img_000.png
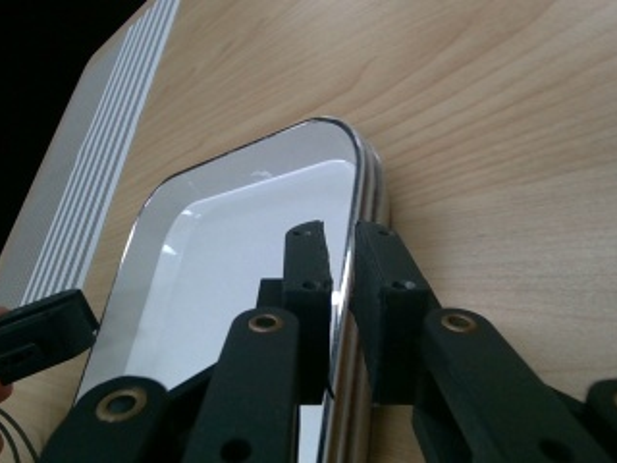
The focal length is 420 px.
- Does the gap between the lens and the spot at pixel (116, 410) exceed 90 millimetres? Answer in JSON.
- {"answer": false}
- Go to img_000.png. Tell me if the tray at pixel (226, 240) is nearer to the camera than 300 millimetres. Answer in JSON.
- {"answer": true}
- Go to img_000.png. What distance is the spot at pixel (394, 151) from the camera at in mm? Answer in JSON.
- {"answer_mm": 169}
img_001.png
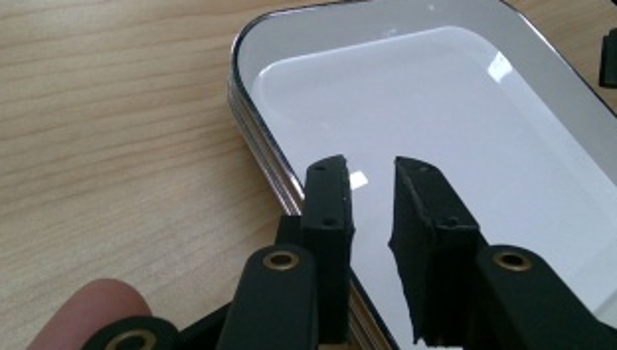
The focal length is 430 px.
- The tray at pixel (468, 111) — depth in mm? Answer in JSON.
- {"answer_mm": 195}
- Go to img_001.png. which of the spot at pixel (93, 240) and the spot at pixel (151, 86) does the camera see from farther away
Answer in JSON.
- {"answer": "spot at pixel (151, 86)"}
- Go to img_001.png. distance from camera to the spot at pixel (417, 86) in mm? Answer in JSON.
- {"answer_mm": 193}
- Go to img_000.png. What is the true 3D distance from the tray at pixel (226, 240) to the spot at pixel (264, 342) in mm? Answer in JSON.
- {"answer_mm": 147}
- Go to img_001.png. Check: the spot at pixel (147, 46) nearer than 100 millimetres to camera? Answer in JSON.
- {"answer": false}
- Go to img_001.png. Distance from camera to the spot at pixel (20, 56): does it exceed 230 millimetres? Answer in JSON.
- {"answer": false}
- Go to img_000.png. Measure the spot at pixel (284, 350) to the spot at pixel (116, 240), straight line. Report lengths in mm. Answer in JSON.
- {"answer_mm": 297}
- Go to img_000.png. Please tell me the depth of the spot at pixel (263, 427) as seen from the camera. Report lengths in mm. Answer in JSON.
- {"answer_mm": 48}
